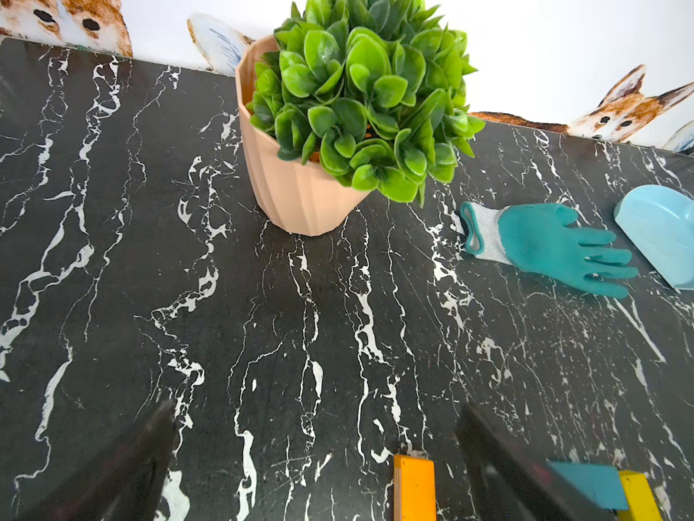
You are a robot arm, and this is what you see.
farther one between the surface at (234, 433) and the surface at (602, 30): the surface at (602, 30)
farther one between the orange block @ (413, 488) and the surface at (550, 83): the surface at (550, 83)
farther one between the surface at (348, 74) and the surface at (127, 371): the surface at (127, 371)
sensor-to-surface at (24, 248) distance: 217 mm
